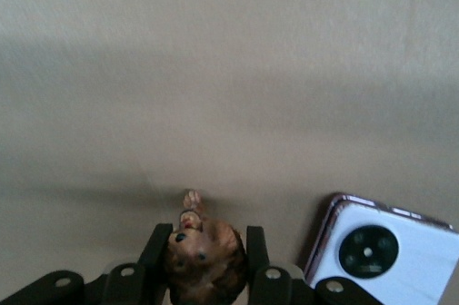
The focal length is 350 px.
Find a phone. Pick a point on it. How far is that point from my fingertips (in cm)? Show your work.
Where the fingertips would meet: at (208, 260), depth ≈ 16.4 cm
Phone: at (401, 254), depth ≈ 18.5 cm
Forward = object depth - fingertip depth = 18.5 - 16.4 = 2.1 cm
Right of the fingertips ≈ 10.1 cm
Down from the fingertips ≈ 0.5 cm
Total distance = sqrt(forward^2 + right^2 + down^2) = sqrt(2.1^2 + 10.1^2 + 0.5^2) = 10.3 cm
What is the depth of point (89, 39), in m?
0.17
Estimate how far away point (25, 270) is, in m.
0.19
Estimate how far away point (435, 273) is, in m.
0.19
